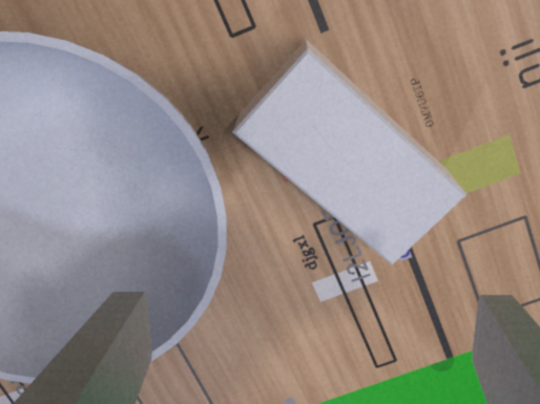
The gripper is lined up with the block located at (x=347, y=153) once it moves 0.5 in to the right and 0.6 in up.
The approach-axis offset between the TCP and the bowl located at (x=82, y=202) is 3.9 in.
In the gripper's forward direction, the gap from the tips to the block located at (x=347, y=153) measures 3.0 in.
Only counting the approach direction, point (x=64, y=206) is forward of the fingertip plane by 3.9 in.
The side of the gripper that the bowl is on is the left.
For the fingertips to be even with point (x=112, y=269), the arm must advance 3.8 in.
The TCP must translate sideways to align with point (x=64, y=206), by 4.0 in to the left.
